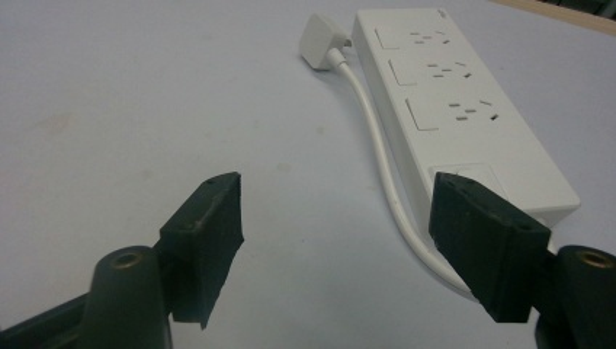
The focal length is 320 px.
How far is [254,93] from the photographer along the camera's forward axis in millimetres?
253

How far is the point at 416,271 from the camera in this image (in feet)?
0.57

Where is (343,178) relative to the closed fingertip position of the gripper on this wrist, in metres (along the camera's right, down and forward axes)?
(0.015, -0.004, 0.095)

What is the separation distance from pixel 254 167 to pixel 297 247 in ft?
0.20

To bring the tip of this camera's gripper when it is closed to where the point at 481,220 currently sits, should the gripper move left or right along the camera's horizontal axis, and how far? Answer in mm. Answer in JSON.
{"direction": "right", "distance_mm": 34}

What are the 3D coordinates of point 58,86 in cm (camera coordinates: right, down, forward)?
(-19.7, -6.9, 24.8)

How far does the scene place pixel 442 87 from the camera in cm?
22.8

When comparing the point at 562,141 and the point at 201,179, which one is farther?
the point at 562,141

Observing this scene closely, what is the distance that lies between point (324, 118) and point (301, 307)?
137mm

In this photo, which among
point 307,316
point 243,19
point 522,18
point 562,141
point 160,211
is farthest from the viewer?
point 522,18

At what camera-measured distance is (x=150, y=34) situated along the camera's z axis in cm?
29.6

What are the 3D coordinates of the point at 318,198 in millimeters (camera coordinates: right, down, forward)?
(7, 15, 197)

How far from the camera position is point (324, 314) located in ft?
0.52

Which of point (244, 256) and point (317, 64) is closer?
point (244, 256)

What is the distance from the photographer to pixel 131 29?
299 mm

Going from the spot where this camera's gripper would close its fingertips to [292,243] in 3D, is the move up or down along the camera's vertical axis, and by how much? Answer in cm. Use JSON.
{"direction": "down", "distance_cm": 3.3}

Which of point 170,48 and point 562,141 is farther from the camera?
point 170,48

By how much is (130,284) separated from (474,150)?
195mm

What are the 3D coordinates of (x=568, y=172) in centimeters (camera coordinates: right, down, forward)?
(18.3, -0.1, 21.9)

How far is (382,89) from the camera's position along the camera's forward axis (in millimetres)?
233

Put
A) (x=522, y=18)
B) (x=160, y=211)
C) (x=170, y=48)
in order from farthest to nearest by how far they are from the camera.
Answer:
(x=522, y=18) → (x=170, y=48) → (x=160, y=211)

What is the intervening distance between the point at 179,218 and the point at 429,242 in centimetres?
15.0

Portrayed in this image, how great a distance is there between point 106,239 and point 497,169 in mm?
228

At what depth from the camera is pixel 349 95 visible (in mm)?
257

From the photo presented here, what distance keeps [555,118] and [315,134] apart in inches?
7.68

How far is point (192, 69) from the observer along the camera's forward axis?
0.27 m

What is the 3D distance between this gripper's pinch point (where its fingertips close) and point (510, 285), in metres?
0.06
